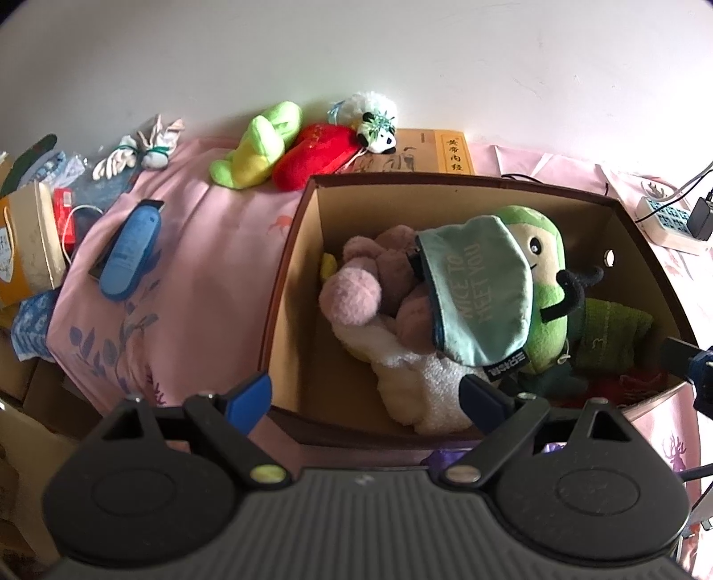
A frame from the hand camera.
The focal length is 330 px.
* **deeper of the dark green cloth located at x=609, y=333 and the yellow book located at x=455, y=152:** The yellow book
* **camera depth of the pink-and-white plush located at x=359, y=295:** 20.6 cm
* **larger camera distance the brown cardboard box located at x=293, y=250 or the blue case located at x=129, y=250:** The blue case
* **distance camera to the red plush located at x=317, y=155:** 43.2 cm
